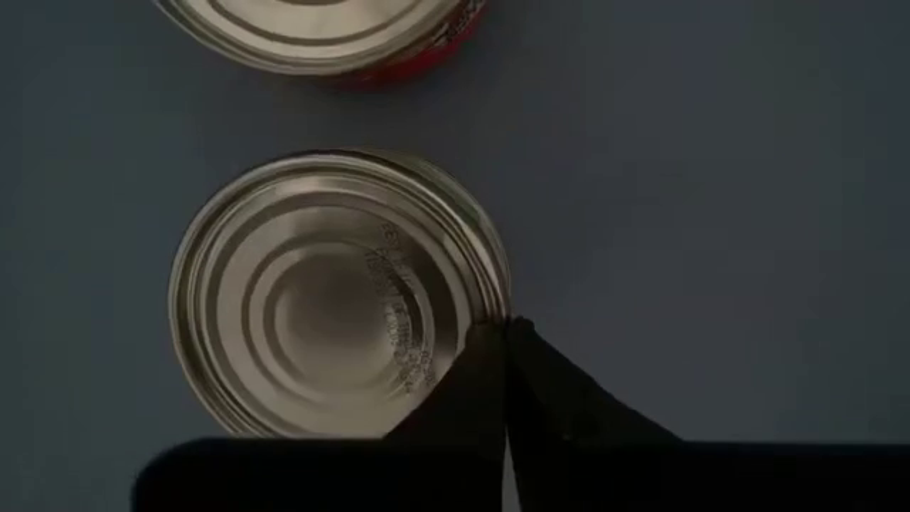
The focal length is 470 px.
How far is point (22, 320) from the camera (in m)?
0.136
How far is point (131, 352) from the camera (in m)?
0.136
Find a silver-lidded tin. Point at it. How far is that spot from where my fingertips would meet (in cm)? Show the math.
Where the fingertips would meet: pixel (502, 337), depth ≈ 10.9 cm
Silver-lidded tin: pixel (339, 275), depth ≈ 10.7 cm
Forward = object depth - fingertip depth = 10.7 - 10.9 = -0.2 cm
Right of the fingertips ≈ -3.8 cm
Down from the fingertips ≈ -1.5 cm
Total distance = sqrt(forward^2 + right^2 + down^2) = sqrt((-0.2)^2 + (-3.8)^2 + (-1.5)^2) = 4.1 cm
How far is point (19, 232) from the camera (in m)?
0.129
